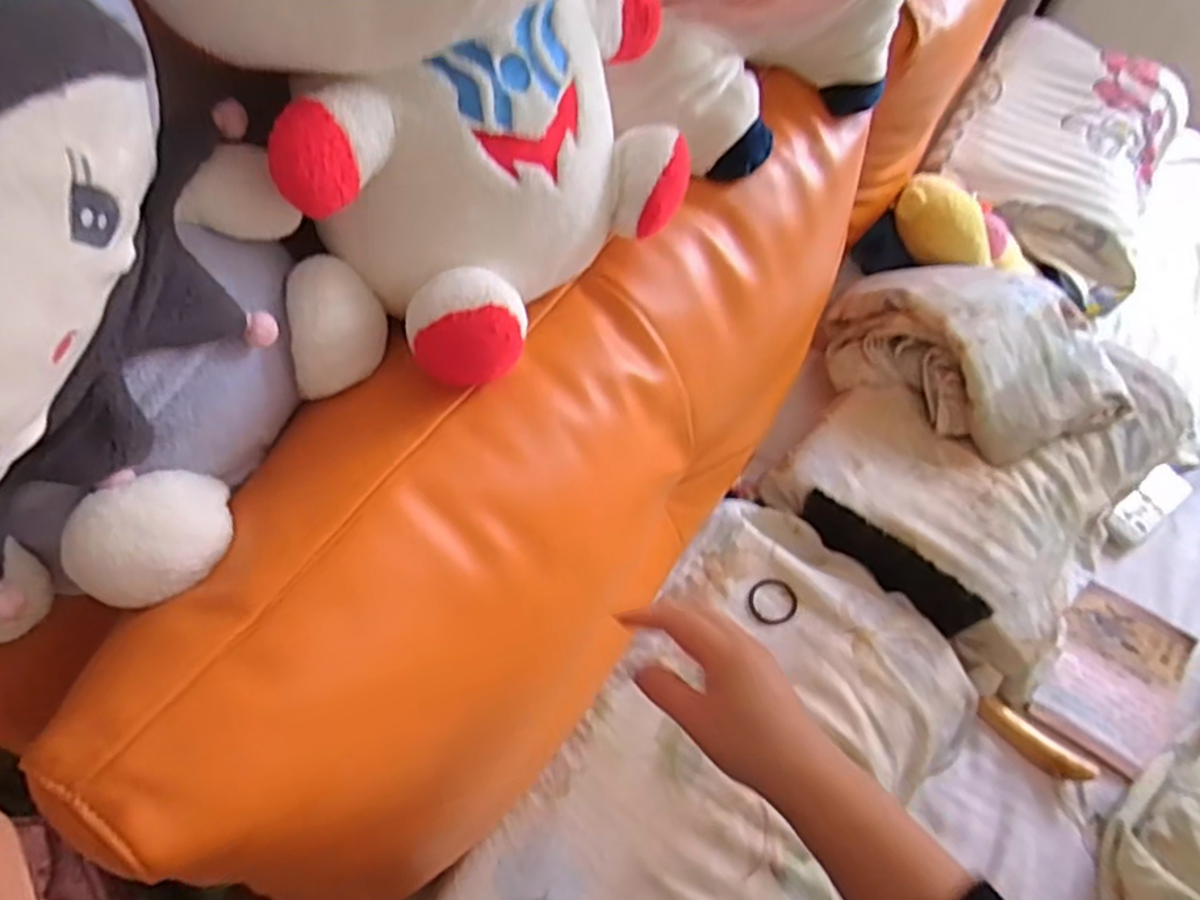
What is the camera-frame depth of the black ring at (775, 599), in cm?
83.3
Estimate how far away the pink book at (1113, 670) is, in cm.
88.4
